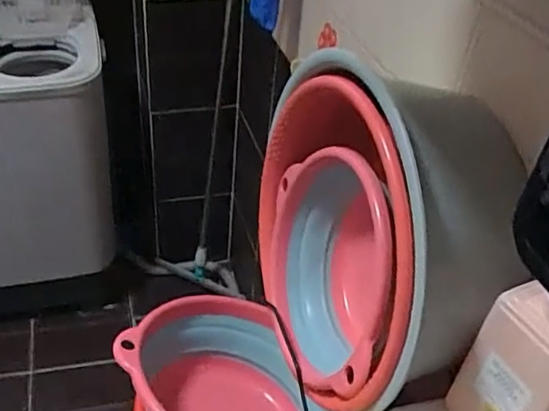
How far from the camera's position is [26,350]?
168.2cm

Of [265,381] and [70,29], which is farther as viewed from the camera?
[70,29]

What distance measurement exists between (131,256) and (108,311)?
9.13 inches

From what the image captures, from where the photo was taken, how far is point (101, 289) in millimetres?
1931

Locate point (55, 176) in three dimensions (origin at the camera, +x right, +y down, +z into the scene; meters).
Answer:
(-0.578, -0.077, 1.488)

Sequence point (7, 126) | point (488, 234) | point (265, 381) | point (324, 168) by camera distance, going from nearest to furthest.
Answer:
1. point (488, 234)
2. point (324, 168)
3. point (265, 381)
4. point (7, 126)

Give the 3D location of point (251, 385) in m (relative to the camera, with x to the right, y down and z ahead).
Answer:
(-0.044, 0.332, 1.050)

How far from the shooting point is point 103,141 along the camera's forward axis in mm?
1443

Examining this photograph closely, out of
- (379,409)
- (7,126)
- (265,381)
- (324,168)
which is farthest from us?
(7,126)

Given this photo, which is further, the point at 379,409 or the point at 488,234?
the point at 488,234

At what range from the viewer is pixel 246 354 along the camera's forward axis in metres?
1.07

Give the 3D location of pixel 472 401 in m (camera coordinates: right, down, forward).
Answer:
(0.183, 0.184, 0.554)

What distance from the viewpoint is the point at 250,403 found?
1.03 metres

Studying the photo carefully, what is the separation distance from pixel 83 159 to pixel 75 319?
0.59 metres

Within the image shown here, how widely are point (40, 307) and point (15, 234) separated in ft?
1.22

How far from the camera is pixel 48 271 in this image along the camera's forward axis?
1.67m

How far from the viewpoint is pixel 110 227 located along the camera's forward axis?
166.3 centimetres

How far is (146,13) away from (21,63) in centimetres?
43.2

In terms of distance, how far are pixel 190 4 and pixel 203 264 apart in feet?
2.77

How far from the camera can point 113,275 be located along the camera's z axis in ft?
6.46

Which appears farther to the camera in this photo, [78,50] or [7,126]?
[78,50]

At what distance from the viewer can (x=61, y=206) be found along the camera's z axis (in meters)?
1.56

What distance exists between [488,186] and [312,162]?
203 mm
